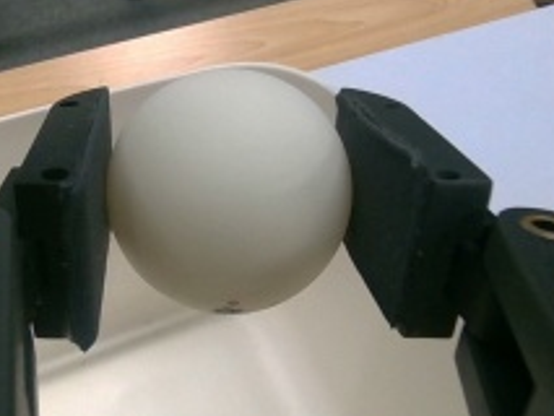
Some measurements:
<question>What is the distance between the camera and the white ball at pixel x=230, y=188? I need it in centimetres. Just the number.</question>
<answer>9.7</answer>
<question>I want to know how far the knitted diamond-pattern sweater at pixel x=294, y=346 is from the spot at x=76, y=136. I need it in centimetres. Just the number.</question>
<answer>not in the image</answer>
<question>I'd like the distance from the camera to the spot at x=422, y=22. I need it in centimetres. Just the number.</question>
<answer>48.0</answer>
